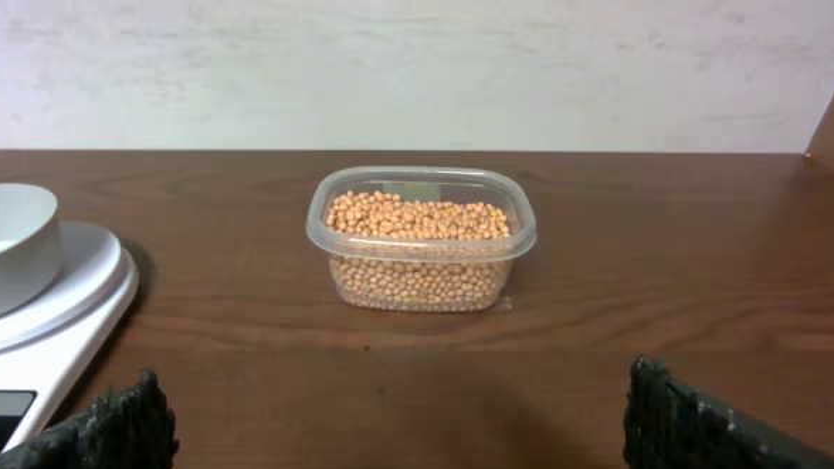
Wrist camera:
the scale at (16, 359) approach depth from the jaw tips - 0.151 m
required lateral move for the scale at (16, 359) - left
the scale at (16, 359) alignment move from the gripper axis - left: 0.227 m, down: 0.103 m
